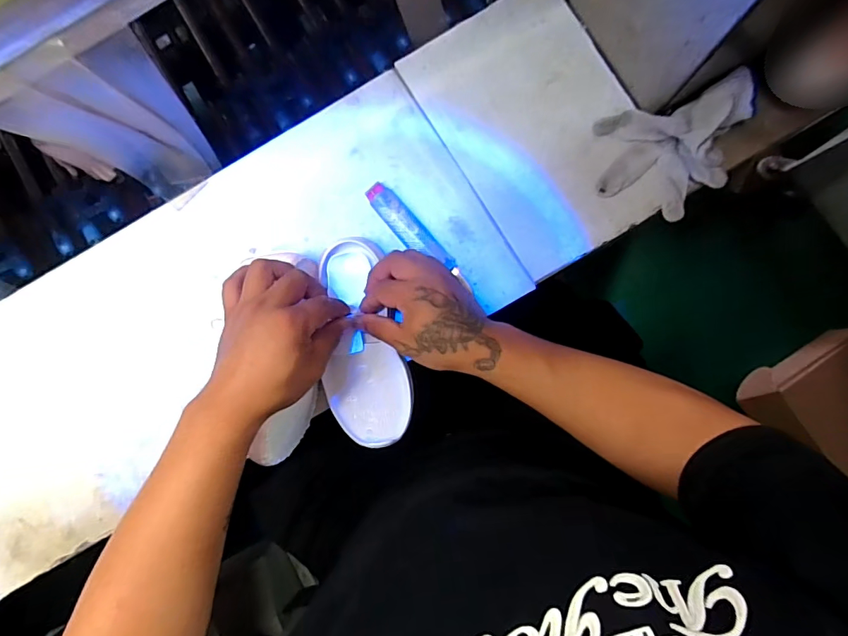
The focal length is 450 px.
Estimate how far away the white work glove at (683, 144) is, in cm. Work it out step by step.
Edge pixels: (598, 194), (749, 70)
Real span: about 20.3 cm
Span in pixels = sqrt((749 - 598)^2 + (194 - 70)^2) = 195 px
Distance from the camera = focal length * real span / span in pixels = 450 * 20.3 / 195 = 46.8 cm
